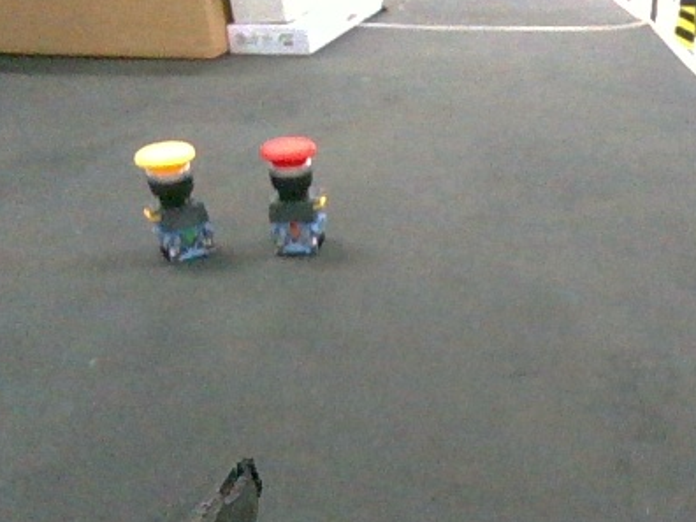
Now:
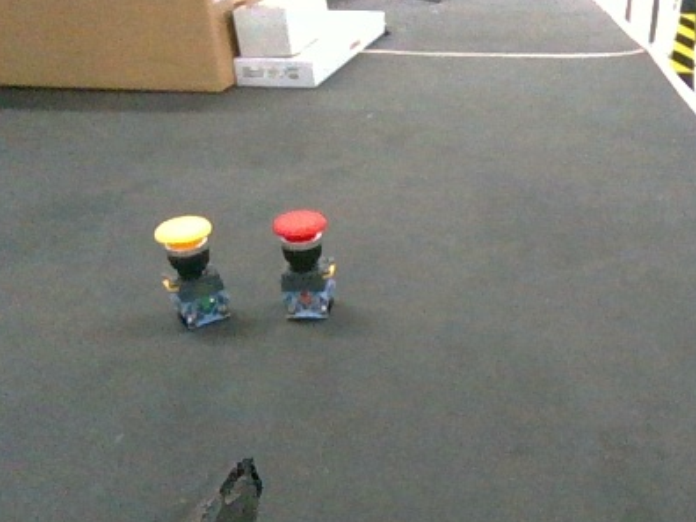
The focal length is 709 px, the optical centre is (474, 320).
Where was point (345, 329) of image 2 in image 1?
[336, 263]
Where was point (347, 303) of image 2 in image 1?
[339, 239]
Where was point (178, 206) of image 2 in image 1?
hidden
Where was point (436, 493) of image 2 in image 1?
[432, 412]
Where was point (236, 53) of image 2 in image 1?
[229, 19]
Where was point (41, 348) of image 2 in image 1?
[13, 281]
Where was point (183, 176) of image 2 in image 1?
[172, 130]
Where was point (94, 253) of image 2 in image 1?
[75, 197]
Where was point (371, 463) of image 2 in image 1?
[362, 384]
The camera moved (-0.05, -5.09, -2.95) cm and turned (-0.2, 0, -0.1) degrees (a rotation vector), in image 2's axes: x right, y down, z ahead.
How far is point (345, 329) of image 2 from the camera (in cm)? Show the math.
Same point in image 1: (336, 263)
Lens distortion: small
Corrected for the turn = (336, 263) rotated by (0.2, 0, 0.1) degrees = (336, 260)
Disparity in y = 260 − 329 = -69 px
Pixels from centre = 260 − 320 = -60 px
Depth = (focal length × move down − pixels from centre × move ahead) / disparity = (709 × (-5.09) − (-60) × (-2.95)) / (-69) = (-3608.81 − 177) / (-69) = -3785.81 / (-69) = 54.9 cm
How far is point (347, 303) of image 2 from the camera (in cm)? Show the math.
Same point in image 1: (339, 239)
Lens distortion: small
Corrected for the turn = (339, 239) rotated by (0.2, 0, 0.1) degrees = (339, 236)
Disparity in y = 236 − 303 = -67 px
Pixels from centre = 236 − 320 = -84 px
Depth = (focal length × move down − pixels from centre × move ahead) / disparity = (709 × (-5.09) − (-84) × (-2.95)) / (-67) = (-3608.81 − 247.8) / (-67) = -3856.61 / (-67) = 57.6 cm
